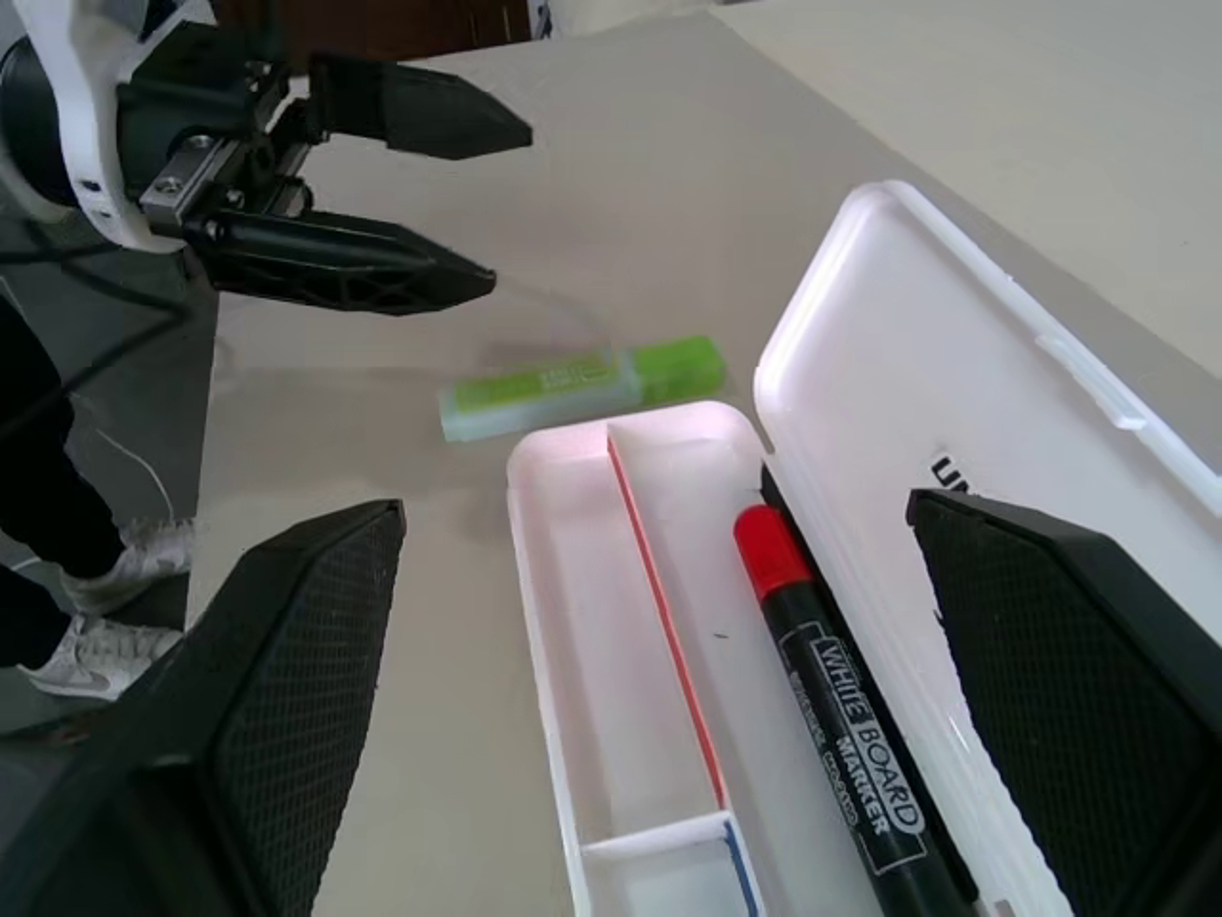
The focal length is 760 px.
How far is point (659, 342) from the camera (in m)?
0.323
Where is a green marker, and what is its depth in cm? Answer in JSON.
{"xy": [600, 383], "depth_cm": 29.4}
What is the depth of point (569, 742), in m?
0.207
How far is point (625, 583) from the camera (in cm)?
24.0
